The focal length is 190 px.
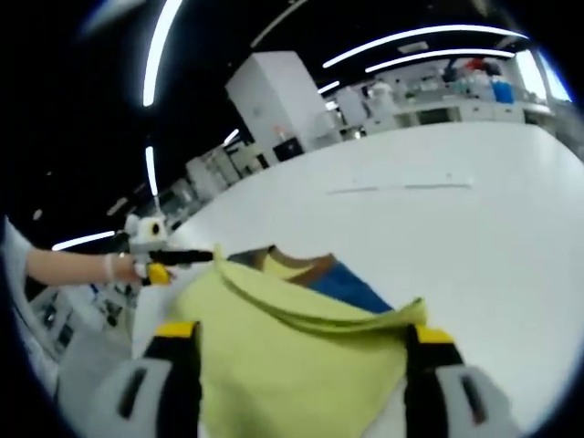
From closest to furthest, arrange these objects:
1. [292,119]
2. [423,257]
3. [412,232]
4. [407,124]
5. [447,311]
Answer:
[447,311] < [423,257] < [412,232] < [407,124] < [292,119]

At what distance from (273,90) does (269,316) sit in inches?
116.75

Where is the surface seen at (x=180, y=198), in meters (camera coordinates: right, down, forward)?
(-3.824, -1.189, 5.143)

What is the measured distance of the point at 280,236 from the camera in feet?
1.112

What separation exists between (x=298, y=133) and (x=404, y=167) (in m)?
2.532

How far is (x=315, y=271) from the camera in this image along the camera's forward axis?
211mm

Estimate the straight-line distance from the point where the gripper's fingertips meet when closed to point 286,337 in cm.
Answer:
4.9

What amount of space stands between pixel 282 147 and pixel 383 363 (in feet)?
9.306

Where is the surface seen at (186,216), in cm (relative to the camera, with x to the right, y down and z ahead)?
(-336.5, -56.6, 492.6)

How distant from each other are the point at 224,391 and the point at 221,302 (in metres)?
0.130

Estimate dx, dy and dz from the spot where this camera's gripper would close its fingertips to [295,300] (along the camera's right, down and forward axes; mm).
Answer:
(-16, 7, 49)

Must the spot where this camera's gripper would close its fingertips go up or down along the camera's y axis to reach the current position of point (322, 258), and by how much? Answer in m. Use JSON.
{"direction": "up", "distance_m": 0.028}

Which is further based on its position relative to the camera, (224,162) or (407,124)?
(224,162)

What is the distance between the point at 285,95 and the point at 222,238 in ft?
8.928

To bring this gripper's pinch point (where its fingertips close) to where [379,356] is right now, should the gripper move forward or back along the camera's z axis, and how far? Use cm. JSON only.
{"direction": "back", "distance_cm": 2.6}

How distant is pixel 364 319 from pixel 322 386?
58 mm

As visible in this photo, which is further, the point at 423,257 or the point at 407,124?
the point at 407,124

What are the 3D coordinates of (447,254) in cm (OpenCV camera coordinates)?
(14.2, 1.8, 14.5)

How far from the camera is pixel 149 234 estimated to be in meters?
0.274

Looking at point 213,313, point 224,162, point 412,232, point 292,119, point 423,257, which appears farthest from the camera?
point 224,162

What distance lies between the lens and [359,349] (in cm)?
11.5

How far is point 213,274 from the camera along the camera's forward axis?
0.312 metres

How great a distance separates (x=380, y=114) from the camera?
177.8 cm

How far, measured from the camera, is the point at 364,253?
207 millimetres

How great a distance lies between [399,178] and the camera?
31.4 cm

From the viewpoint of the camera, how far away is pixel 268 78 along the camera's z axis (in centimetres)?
204.8
